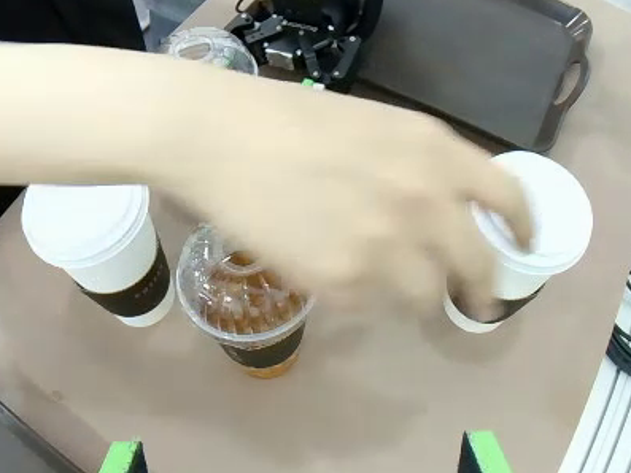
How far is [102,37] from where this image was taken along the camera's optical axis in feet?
1.983

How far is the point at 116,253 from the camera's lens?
1.207ft

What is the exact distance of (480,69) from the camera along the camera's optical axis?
645mm

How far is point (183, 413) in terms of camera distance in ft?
1.498

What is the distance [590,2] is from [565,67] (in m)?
0.181

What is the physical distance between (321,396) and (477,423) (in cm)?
13.4

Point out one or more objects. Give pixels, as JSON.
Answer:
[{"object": "clear cup", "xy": [245, 302]}]

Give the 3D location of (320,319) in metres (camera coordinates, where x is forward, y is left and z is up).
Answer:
(0.499, -0.005, -0.073)

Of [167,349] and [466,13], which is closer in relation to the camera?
[167,349]

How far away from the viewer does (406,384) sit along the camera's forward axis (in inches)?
18.49

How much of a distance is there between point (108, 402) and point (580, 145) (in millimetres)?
553

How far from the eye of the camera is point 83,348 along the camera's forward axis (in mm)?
484

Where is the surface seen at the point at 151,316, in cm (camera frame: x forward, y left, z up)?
(48.5, 14.3, -6.9)

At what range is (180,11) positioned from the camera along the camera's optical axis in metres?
1.483

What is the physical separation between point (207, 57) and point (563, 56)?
18.72 inches

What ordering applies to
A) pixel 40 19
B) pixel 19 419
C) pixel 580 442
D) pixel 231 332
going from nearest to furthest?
pixel 231 332 < pixel 19 419 < pixel 40 19 < pixel 580 442

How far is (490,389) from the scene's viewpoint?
0.466 metres

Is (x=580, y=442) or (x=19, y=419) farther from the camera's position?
(x=580, y=442)
